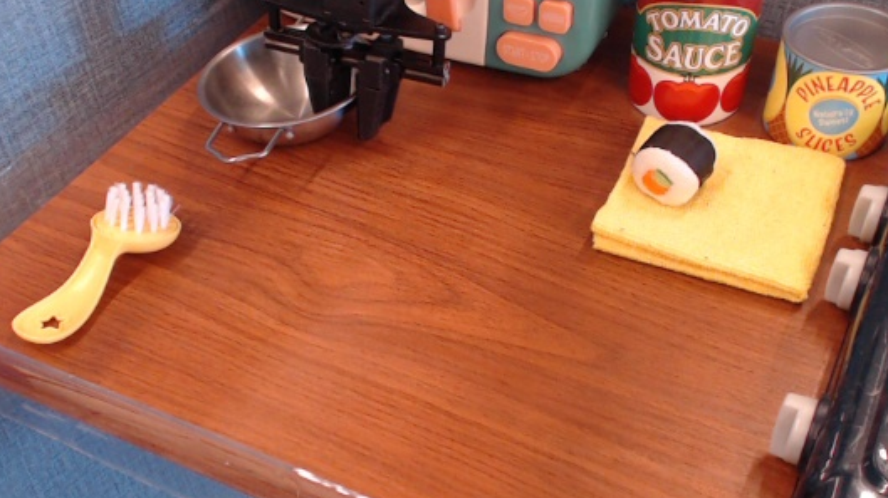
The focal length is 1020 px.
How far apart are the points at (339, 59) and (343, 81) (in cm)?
2.3
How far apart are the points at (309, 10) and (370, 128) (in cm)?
6.7
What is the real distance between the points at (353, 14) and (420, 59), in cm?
4.0
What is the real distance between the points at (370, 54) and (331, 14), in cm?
2.8
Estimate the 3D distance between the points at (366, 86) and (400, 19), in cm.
3.8
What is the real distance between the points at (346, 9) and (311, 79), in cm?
4.5
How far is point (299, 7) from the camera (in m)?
0.518
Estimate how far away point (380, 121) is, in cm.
53.7
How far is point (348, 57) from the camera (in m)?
0.530
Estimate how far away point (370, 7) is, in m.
0.502
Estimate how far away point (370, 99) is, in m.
0.530
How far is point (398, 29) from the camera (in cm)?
50.7
